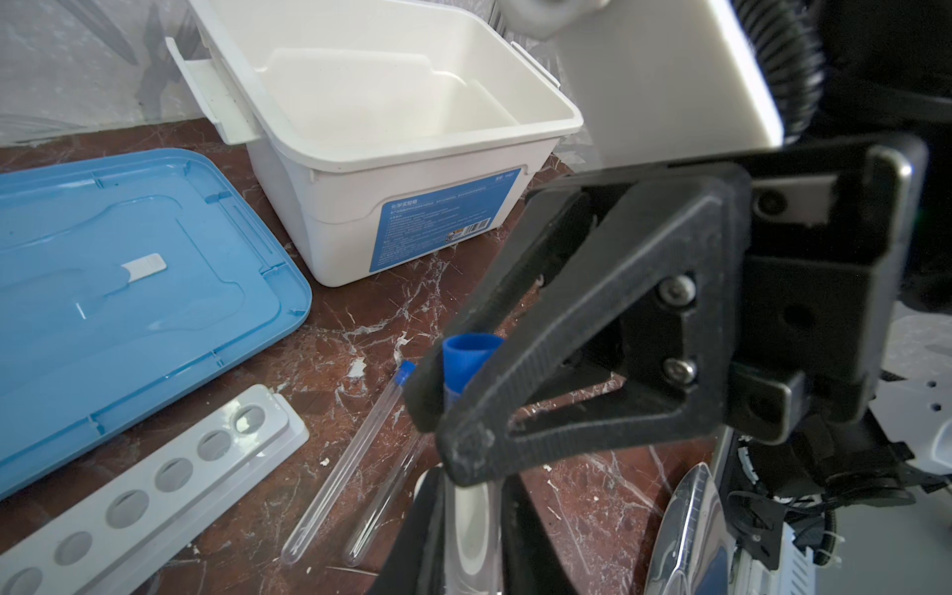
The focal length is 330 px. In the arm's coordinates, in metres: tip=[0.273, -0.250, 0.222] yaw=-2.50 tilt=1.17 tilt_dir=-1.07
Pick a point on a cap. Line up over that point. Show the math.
Cap: pixel (467, 356)
Spot straight below the gripper: (471, 489)
Gap right in the image ≈ -0.012 m
Gap up in the image ≈ 0.019 m
Image right, in the arm's axes = (cos(yaw), sin(yaw)) = (cos(-2.50), sin(-2.50)) = (-0.801, -0.598)
Image up, in the arm's axes = (-sin(yaw), cos(yaw)) = (0.598, -0.801)
Move = gap right × image right + gap up × image up = -0.012 × (-0.801, -0.598) + 0.019 × (0.598, -0.801) = (0.021, -0.008) m
New position = tip + move = (0.273, -0.250) + (0.021, -0.008) = (0.294, -0.258) m
Distance to move = √(0.021² + (-0.008)²) = 0.022 m
Already lined up (within 0.02 m)? 0.022 ≥ 0.02, so no
